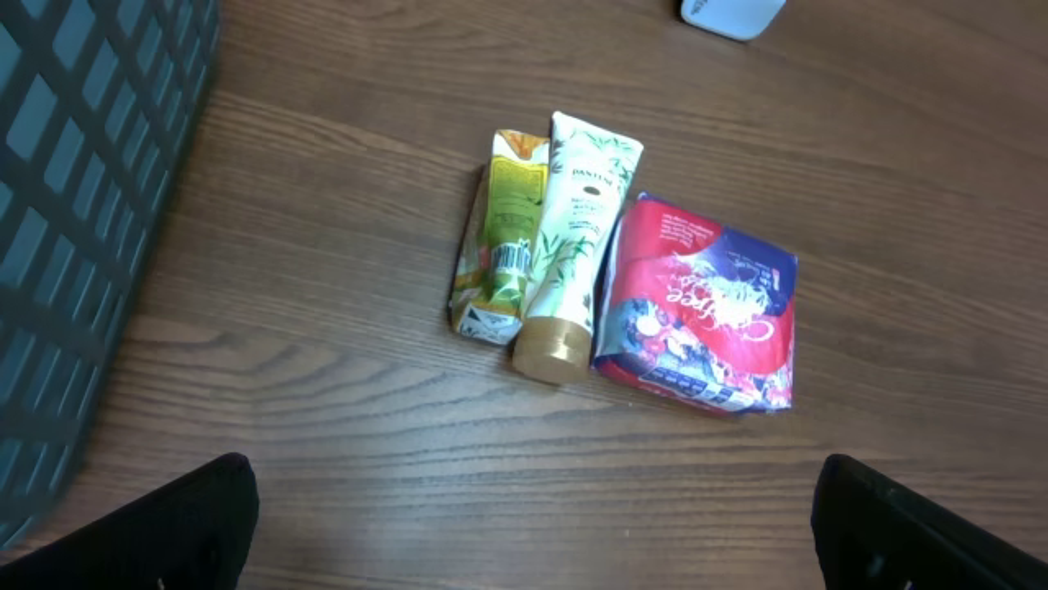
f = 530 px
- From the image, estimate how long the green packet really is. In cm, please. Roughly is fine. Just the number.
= 14
